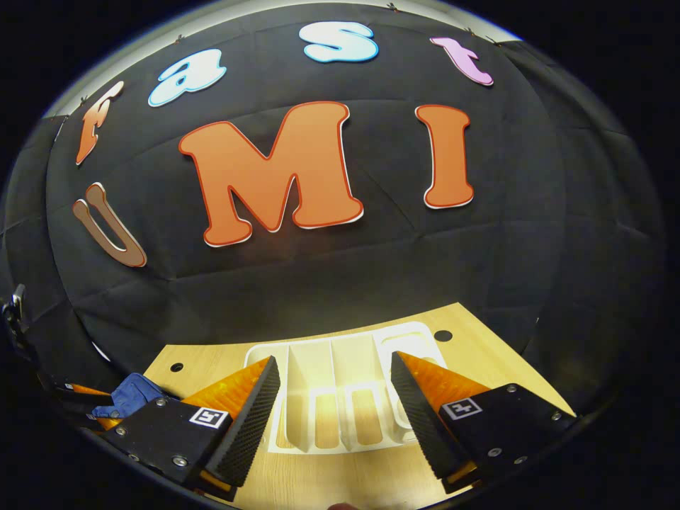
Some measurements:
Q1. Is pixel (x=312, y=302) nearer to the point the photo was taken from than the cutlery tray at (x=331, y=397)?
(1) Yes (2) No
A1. 2

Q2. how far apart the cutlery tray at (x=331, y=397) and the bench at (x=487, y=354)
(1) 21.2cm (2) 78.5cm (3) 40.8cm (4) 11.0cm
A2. 3

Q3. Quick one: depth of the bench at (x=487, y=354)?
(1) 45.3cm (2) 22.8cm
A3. 1

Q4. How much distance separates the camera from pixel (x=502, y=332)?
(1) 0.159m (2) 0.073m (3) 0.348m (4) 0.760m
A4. 4

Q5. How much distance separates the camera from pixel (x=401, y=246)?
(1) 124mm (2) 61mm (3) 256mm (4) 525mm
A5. 4

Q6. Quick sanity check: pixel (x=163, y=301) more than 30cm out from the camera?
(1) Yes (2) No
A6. 1

